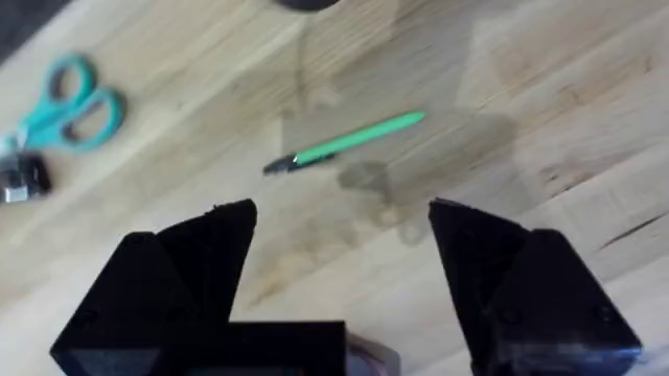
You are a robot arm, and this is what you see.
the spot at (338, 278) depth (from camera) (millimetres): 361
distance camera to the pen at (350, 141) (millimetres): 323
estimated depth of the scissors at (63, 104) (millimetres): 343
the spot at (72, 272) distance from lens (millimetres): 397
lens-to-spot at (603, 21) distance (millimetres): 287
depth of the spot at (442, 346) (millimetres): 364
